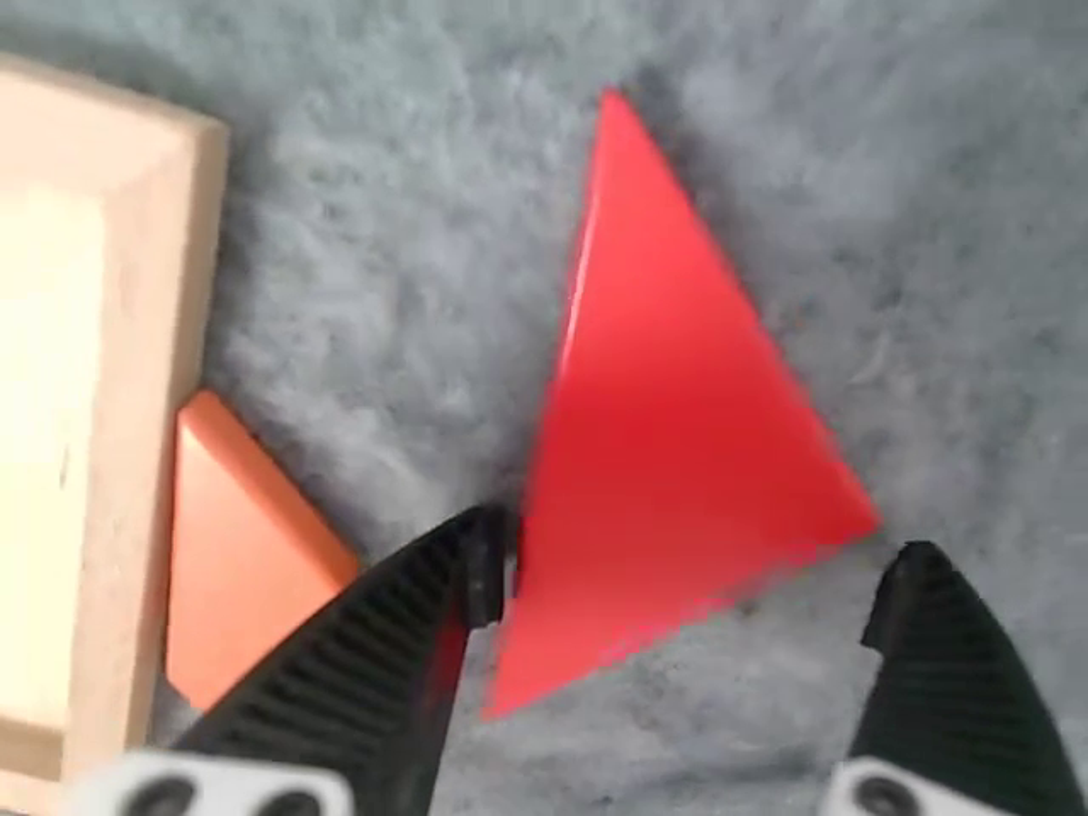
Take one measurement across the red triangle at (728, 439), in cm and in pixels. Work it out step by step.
Physical size ~ 4.3 cm
Edges: (547, 404), (842, 461)
Apparent size = sqrt((842 - 547)**2 + (461 - 404)**2) = 300 px
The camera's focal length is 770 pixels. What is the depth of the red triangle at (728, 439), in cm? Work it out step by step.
Distance from the camera = focal length * physical size / apparent size = 770 * 4.3 / 300 = 11.0 cm
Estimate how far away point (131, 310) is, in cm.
9.8
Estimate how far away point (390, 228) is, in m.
0.10
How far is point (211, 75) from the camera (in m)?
0.10
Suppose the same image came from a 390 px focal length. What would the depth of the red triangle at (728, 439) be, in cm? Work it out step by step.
Distance from the camera = focal length * physical size / apparent size = 390 * 4.3 / 300 = 5.6 cm
